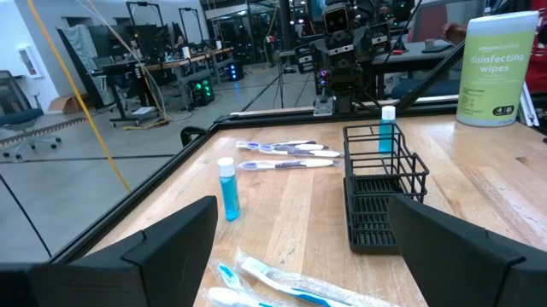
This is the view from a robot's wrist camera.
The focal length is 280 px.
**In the camera on the hand, the toothbrush located at (255,267) is how much up or down from the gripper center line? No need to be exact. Write numbers in words.**
Seventeen centimetres down

**How far left or right of the fingertips is the white cap located at (226,169)? No need to be exact. Write numbers in words.**
Eight centimetres left

**How far left or right of the fingertips is the toothbrush located at (255,267)? No need to be exact. Write numbers in words.**
Three centimetres left

**How far is the toothbrush located at (255,267) in front of your fingers, counting only the direction they point? No need to be exact. Write numbers in words.**
Fifteen centimetres

**How far forward must the end effector still travel before its fingertips come level with the white cap located at (226,169)? No need to be exact. Write numbers in words.**
Twenty-six centimetres

